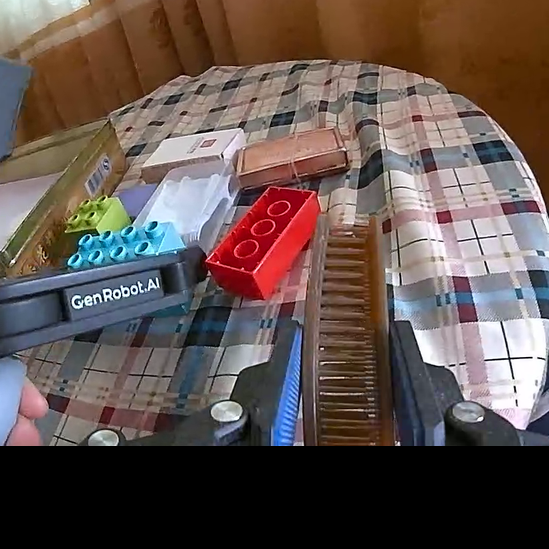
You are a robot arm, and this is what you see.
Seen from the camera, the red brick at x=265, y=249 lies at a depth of 206 mm.
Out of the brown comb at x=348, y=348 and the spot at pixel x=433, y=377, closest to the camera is the spot at pixel x=433, y=377.
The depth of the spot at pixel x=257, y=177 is 268 mm.
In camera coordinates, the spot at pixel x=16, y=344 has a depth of 101 mm.
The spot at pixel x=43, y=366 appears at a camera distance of 208 mm.
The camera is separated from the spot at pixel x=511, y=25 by 381 mm.
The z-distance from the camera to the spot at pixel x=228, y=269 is 194 mm.
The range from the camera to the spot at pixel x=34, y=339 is 106 mm.
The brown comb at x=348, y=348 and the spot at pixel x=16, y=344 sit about 98 mm from each other.
